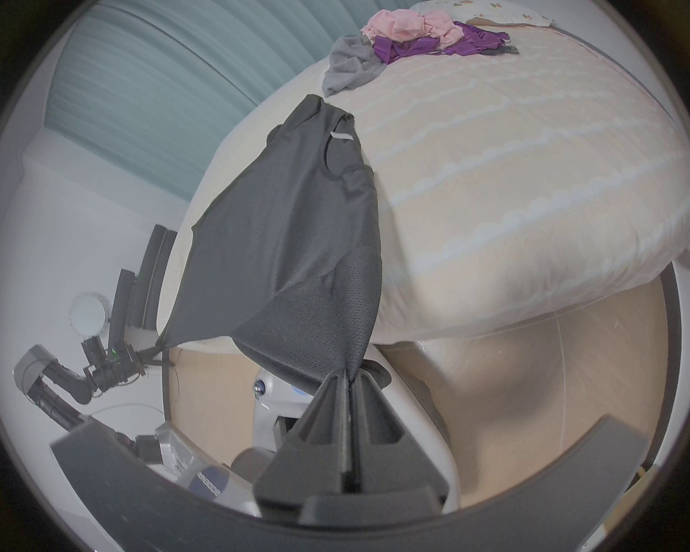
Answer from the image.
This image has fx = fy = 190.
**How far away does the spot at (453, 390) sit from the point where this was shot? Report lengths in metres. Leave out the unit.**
0.418

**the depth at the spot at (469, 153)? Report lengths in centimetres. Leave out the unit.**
15.3

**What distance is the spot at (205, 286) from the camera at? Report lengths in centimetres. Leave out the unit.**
34.4

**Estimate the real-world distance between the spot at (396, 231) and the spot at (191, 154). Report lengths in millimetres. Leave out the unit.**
2383

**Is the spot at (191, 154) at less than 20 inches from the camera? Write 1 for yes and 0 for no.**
0

